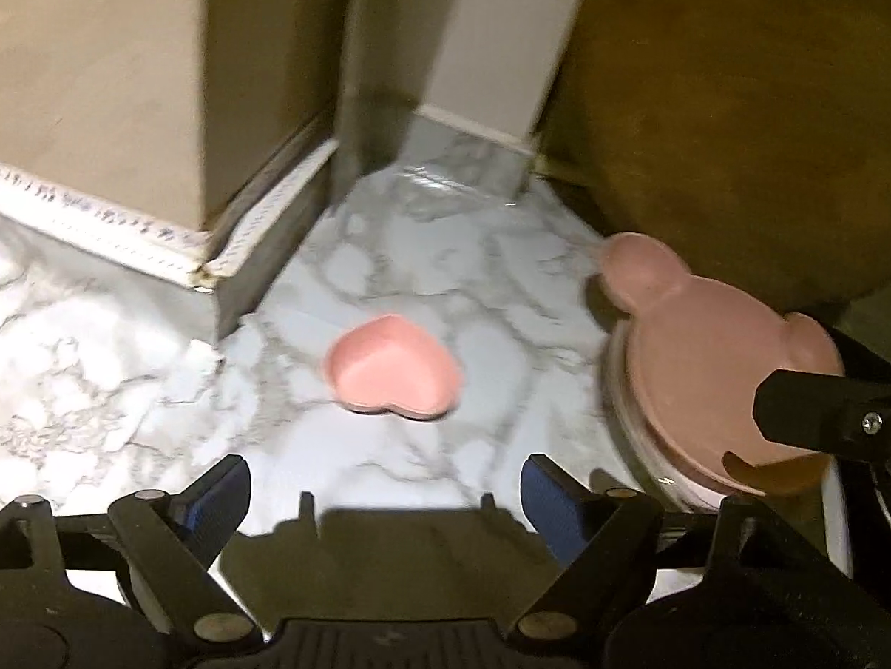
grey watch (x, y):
not in view
the marble counter at pixel (24, 372) depth (from camera):
0.275 m
depth reading for the pink bear-eared plate:
0.347 m
small pink heart-shaped bowl position in the image:
(393, 376)
